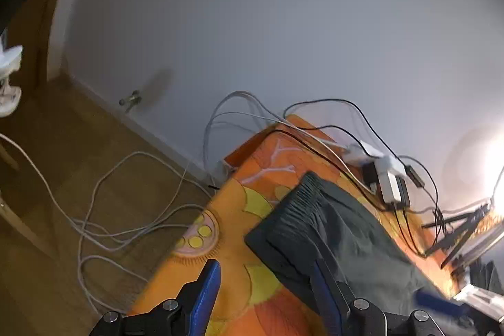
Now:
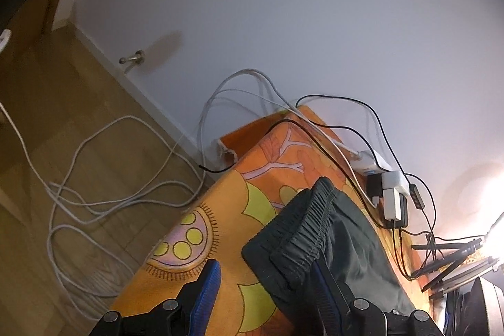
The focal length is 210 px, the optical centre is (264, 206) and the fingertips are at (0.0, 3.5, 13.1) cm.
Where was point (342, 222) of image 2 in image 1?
[330, 205]
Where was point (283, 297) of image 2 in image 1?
[286, 274]
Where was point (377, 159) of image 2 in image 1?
[365, 148]
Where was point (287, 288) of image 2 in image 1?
[288, 265]
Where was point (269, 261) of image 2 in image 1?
[267, 244]
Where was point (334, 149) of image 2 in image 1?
[323, 147]
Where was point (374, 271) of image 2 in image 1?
[378, 250]
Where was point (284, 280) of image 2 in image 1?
[284, 258]
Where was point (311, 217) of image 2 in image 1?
[296, 204]
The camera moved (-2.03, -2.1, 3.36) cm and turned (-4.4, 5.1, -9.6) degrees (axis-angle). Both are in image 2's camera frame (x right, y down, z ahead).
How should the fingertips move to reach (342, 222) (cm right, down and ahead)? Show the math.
In image 1: (330, 205)
Lens distortion: small
Corrected for the turn = (330, 205) rotated by (4.4, -5.1, 9.6) degrees = (311, 198)
Shift in x = 311 - 342 = -31 px
Pixels from centre = 311 - 264 = 47 px
Depth = (focal length * move right - pixels from centre * move ahead) / shift = (210 * (-2.03) - 47 * 3.36) / (-31) = (-426.3 - 157.92) / (-31) = -584.22 / (-31) = 18.8 cm
Right of the camera ~ 7.3 cm
Down from the camera ~ 1.5 cm
From the fingertips = (right, down, depth) - fingertips = (7.3, 1.5, 18.8) - (0.0, 3.5, 13.1) = (7.3, -2.0, 5.7) cm
Between the fingers? no
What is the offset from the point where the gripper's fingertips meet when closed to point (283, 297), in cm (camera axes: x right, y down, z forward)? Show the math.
In image 1: (286, 274)
Lens distortion: too large to triangulate
Depth ~ 14.1 cm
Right of the camera ~ 1.4 cm
Down from the camera ~ 6.6 cm
From the fingertips = (right, down, depth) - fingertips = (1.4, 6.6, 14.1) - (0.0, 3.5, 13.1) = (1.4, 3.1, 1.0) cm
Between the fingers? no
